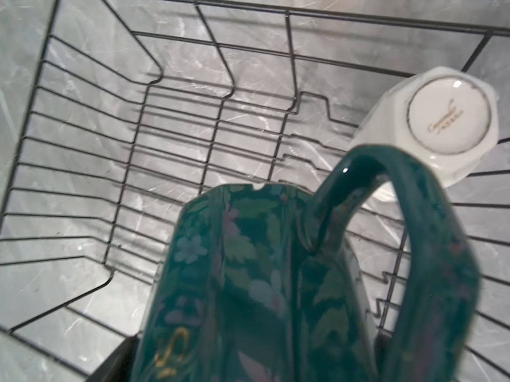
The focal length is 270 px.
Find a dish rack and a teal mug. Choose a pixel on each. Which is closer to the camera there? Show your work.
Dish rack: pixel (188, 95), depth ~ 36.1 cm
Teal mug: pixel (255, 366), depth ~ 6.3 cm
Depths: 6.3 < 36.1
Closer to the camera: teal mug
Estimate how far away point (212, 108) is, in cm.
35.1
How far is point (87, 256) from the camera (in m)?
0.385
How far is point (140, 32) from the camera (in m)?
0.370
